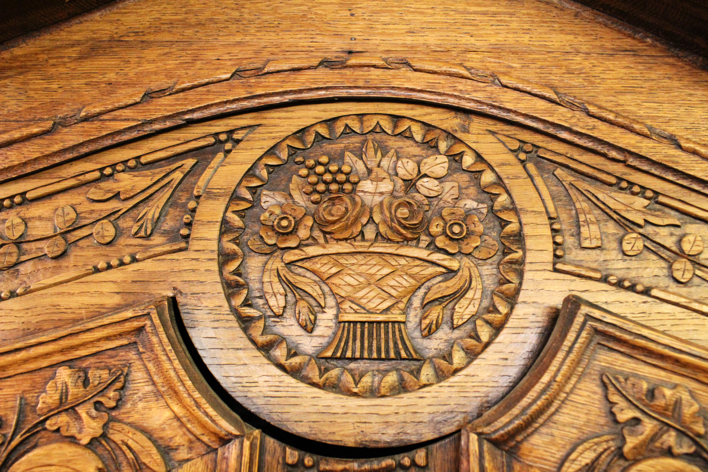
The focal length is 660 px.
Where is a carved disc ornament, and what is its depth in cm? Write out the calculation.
Position in the image: (370, 255)
Opposite edges: (219, 253), (523, 257)
Span in the image = sqrt((523 - 219)^2 + (257 - 253)^2) = 304 px
Actual span: about 22.0 cm
Depth = focal length * actual span / span in the image = 660 * 22.0 / 304 = 47.8 cm
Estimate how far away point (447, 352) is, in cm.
45.8
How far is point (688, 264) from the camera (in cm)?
46.5
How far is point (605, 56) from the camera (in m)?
0.52
